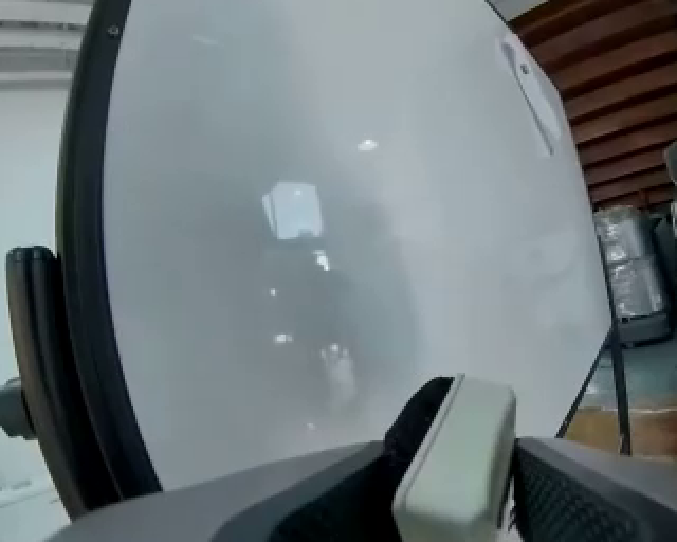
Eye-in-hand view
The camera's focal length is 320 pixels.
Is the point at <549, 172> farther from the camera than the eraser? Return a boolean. True
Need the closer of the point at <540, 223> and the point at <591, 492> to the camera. The point at <591, 492>.
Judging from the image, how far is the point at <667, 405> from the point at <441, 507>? 1985 mm.
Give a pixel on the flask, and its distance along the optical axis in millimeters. I can't answer that: there isn't a flask in the photo.
